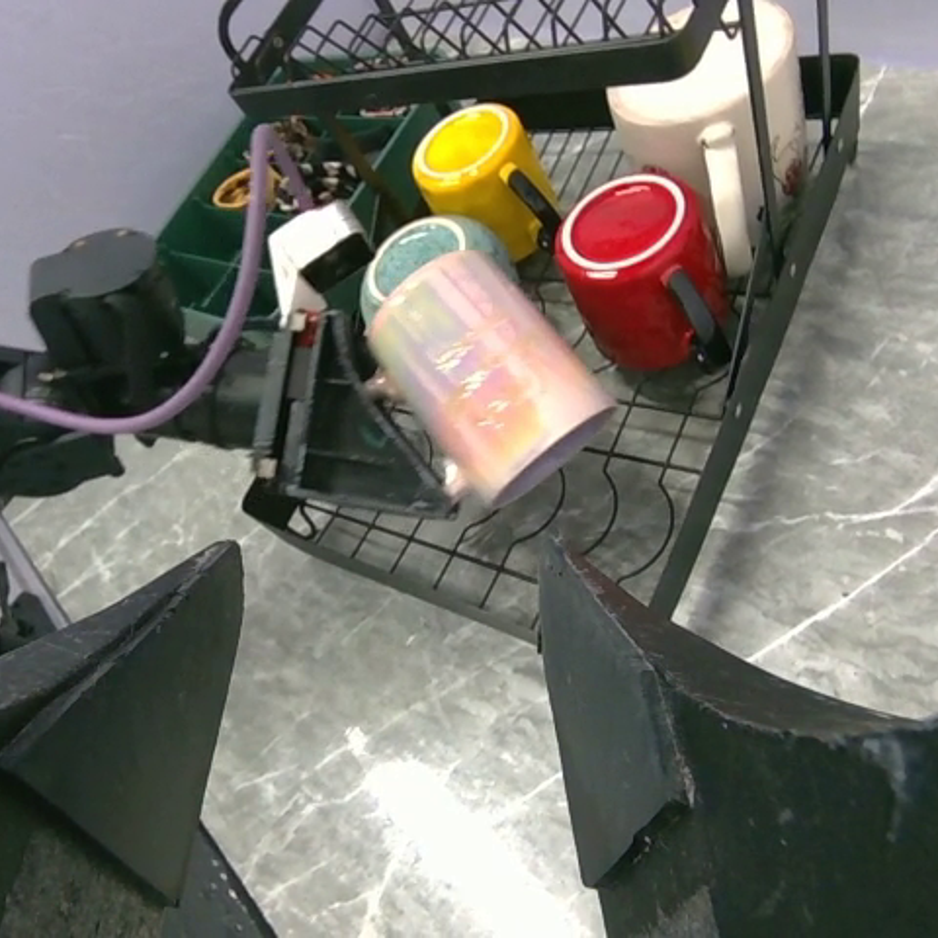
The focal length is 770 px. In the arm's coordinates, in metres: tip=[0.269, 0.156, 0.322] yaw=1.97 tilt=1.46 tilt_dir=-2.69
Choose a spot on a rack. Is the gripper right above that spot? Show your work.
Rack: at (636, 499)
Spot straight below the gripper: (699, 803)
Offset right in the image ≈ -0.003 m
Offset up in the image ≈ 0.171 m
Image right, in the arm's axes = (cos(yaw), sin(yaw)) = (cos(1.97), sin(1.97)) = (-0.389, 0.921)
Image up, in the arm's axes = (-sin(yaw), cos(yaw)) = (-0.921, -0.389)
Move = offset right * image right + offset up * image up = -0.003 * (-0.389, 0.921) + 0.171 * (-0.921, -0.389) = (-0.156, -0.069) m
New position = tip + move = (0.269, 0.156) + (-0.156, -0.069) = (0.113, 0.087) m
Distance to move = sqrt((-0.156)^2 + (-0.069)^2) = 0.171 m
Lined up (within 0.02 m)? 0.171 >= 0.02, so no
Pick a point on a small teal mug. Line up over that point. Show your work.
Small teal mug: at (434, 235)
Spot straight below the gripper: (699, 803)
Offset right in the image ≈ -0.081 m
Offset up in the image ≈ 0.335 m
Image right, in the arm's axes = (cos(yaw), sin(yaw)) = (cos(1.97), sin(1.97)) = (-0.389, 0.921)
Image up, in the arm's axes = (-sin(yaw), cos(yaw)) = (-0.921, -0.389)
Move = offset right * image right + offset up * image up = -0.081 * (-0.389, 0.921) + 0.335 * (-0.921, -0.389) = (-0.277, -0.205) m
New position = tip + move = (0.269, 0.156) + (-0.277, -0.205) = (-0.008, -0.049) m
Distance to move = sqrt((-0.277)^2 + (-0.205)^2) = 0.345 m
Lined up before moving (within 0.02 m)? 0.345 >= 0.02, so no
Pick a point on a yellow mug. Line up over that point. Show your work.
Yellow mug: at (473, 165)
Spot straight below the gripper: (699, 803)
Offset right in the image ≈ -0.051 m
Offset up in the image ≈ 0.388 m
Image right, in the arm's axes = (cos(yaw), sin(yaw)) = (cos(1.97), sin(1.97)) = (-0.389, 0.921)
Image up, in the arm's axes = (-sin(yaw), cos(yaw)) = (-0.921, -0.389)
Move = offset right * image right + offset up * image up = -0.051 * (-0.389, 0.921) + 0.388 * (-0.921, -0.389) = (-0.338, -0.198) m
New position = tip + move = (0.269, 0.156) + (-0.338, -0.198) = (-0.069, -0.042) m
Distance to move = sqrt((-0.338)^2 + (-0.198)^2) = 0.392 m
Lined up before moving (within 0.02 m)? 0.392 >= 0.02, so no
